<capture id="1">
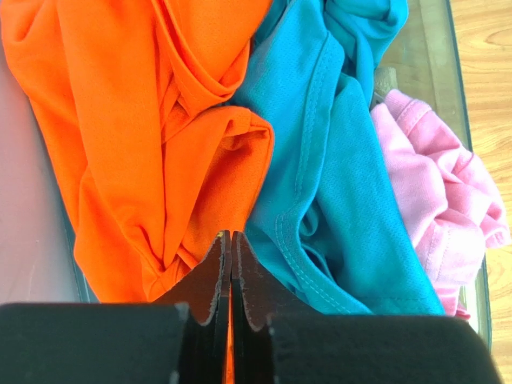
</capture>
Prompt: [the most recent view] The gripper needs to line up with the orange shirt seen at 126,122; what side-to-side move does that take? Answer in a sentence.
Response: To be in line with the orange shirt seen at 126,122, the fingertips should slide 0.053 meters to the left.

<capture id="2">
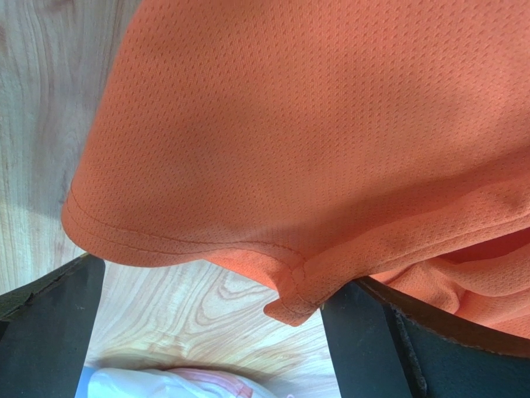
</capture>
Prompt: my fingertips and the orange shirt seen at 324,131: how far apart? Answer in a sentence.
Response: The Euclidean distance from the gripper fingertips to the orange shirt seen at 324,131 is 0.072 meters.

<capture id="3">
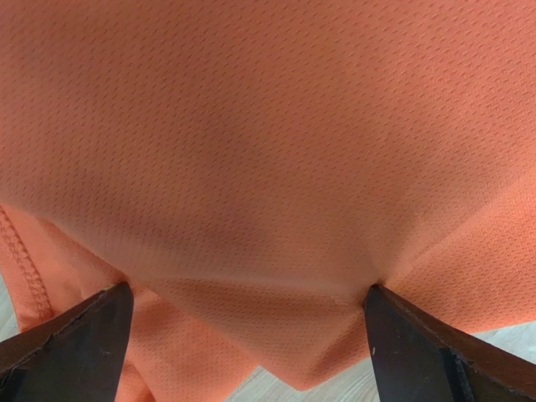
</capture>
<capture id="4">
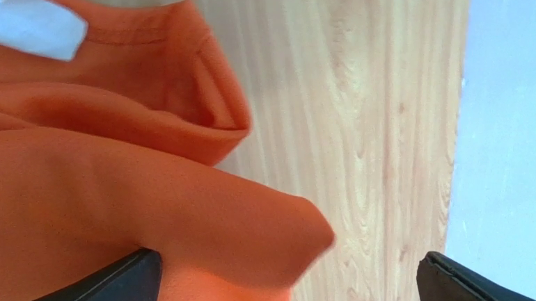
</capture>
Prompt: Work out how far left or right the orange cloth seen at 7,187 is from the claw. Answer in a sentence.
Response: The lateral move that lines the hand up with the orange cloth seen at 7,187 is 0.084 meters to the left.

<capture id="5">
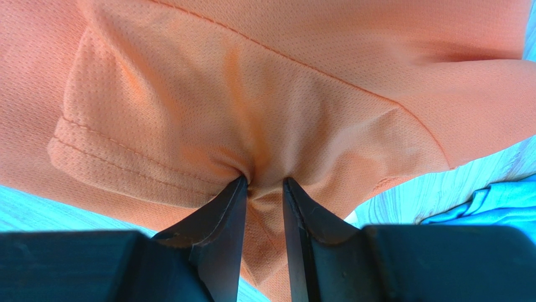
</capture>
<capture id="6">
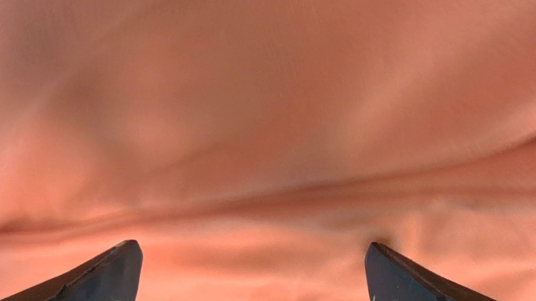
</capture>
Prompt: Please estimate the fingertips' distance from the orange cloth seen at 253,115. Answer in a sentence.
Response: The distance from the fingertips to the orange cloth seen at 253,115 is 0.051 meters.

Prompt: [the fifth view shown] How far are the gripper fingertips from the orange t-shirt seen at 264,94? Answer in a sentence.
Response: The separation between the fingertips and the orange t-shirt seen at 264,94 measures 0.049 meters.

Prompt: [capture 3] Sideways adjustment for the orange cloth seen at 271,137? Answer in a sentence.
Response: Taken left-right from the claw, the orange cloth seen at 271,137 is located 0.005 meters to the right.

